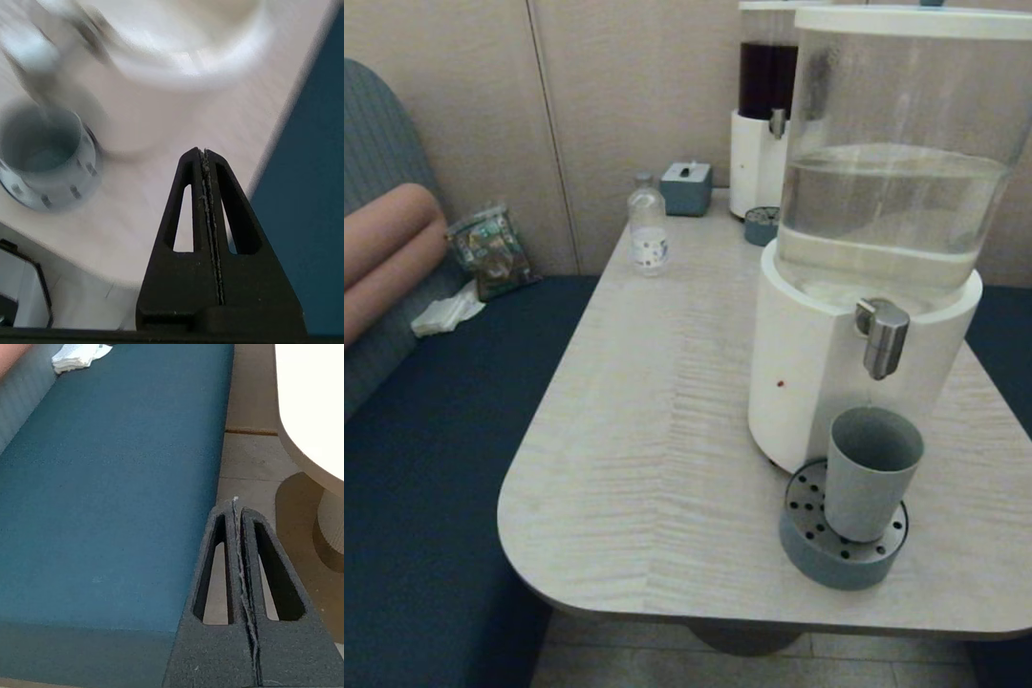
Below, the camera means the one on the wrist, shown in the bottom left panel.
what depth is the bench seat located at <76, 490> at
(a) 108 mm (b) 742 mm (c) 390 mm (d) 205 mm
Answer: b
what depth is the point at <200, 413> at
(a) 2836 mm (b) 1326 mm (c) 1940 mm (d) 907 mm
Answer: d
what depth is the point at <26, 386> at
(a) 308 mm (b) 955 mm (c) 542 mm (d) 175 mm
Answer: b
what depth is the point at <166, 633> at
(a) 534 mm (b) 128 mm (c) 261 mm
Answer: a
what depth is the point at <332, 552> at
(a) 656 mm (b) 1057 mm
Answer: b
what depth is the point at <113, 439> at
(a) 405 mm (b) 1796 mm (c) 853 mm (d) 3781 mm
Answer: c
